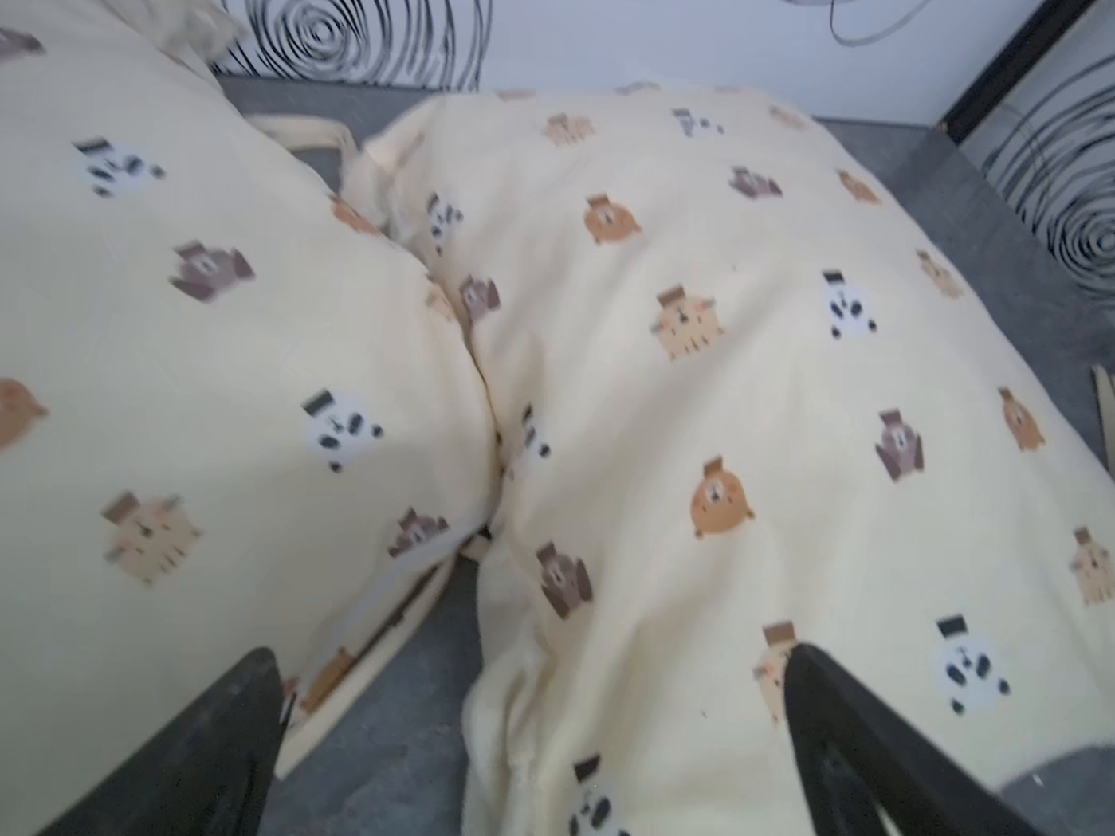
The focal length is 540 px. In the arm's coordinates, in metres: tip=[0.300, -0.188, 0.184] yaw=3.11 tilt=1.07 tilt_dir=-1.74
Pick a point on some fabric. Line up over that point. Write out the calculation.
Fabric: at (793, 455)
Where the gripper would land: (437, 705)
Offset right in the image ≈ 0.123 m
Offset up in the image ≈ 0.076 m
Image right, in the arm's axes = (cos(yaw), sin(yaw)) = (cos(3.11), sin(3.11)) = (-1.000, 0.032)
Image up, in the arm's axes = (-sin(yaw), cos(yaw)) = (-0.032, -1.000)
Move = offset right * image right + offset up * image up = 0.123 * (-1.000, 0.032) + 0.076 * (-0.032, -1.000) = (-0.125, -0.072) m
Target = tip + move = (0.300, -0.188) + (-0.125, -0.072) = (0.175, -0.260) m
Length of the move = sqrt((-0.125)^2 + (-0.072)^2) = 0.144 m
Already lined up (within 0.02 m)? 0.144 >= 0.02, so no
